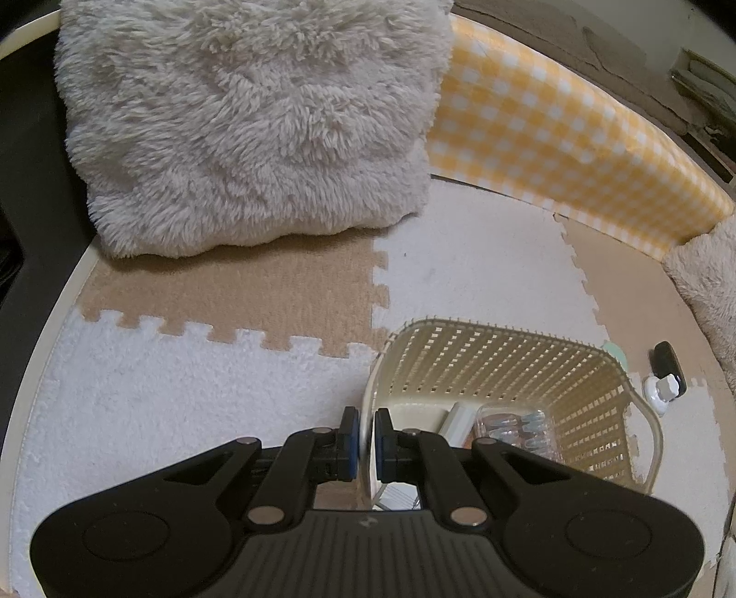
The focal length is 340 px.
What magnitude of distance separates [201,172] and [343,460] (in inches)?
9.11

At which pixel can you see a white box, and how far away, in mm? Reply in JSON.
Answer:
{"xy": [458, 416], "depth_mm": 236}

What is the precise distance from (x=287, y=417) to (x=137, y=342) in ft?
0.47

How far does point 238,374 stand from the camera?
0.25 m

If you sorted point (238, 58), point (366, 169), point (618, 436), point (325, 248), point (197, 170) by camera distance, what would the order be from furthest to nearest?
point (325, 248) → point (366, 169) → point (197, 170) → point (618, 436) → point (238, 58)

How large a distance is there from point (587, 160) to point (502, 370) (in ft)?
1.20

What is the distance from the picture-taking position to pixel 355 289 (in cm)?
31.1

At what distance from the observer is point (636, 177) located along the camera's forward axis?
0.35m

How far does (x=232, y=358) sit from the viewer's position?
25.3 cm

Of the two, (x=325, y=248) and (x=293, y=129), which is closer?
(x=293, y=129)

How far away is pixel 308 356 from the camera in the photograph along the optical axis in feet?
0.88

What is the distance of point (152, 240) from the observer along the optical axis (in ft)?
0.79

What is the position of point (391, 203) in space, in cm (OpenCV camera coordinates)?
(2.4, -12.7, 31.2)

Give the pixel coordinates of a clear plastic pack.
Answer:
(515, 426)

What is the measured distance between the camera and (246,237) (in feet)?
0.90

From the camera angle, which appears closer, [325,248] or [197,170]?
[197,170]

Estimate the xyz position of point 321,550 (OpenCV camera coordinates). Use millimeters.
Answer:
(-8, 36, 49)

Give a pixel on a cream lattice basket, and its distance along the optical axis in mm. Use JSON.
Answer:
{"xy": [506, 364], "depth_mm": 223}

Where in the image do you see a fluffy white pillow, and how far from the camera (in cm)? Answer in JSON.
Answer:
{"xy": [253, 124], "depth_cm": 20.1}

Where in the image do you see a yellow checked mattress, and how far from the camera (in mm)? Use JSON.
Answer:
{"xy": [552, 138], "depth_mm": 346}

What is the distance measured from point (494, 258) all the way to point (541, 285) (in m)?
0.07

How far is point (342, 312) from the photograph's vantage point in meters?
0.29
